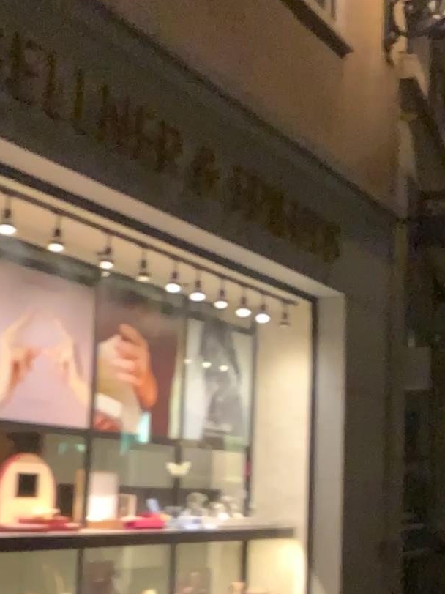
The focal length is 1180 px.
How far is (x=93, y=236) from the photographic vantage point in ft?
15.3

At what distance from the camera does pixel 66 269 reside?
16.6ft

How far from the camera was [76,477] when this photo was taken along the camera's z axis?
16.5 ft

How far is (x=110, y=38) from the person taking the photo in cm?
435
